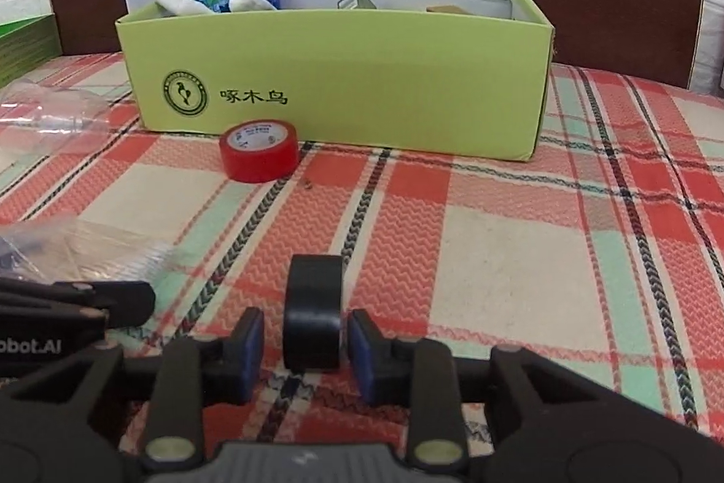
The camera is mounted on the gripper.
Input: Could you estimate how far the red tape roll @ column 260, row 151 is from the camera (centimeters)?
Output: 25.2 centimeters
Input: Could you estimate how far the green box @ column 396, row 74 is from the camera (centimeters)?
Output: 24.6 centimeters
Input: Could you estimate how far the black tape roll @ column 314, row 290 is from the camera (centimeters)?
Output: 13.3 centimeters
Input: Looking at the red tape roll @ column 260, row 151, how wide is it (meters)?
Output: 0.045 meters
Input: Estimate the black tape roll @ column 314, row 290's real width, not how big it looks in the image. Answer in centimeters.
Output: 1.6 centimeters
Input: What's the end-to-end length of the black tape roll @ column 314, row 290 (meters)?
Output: 0.036 meters
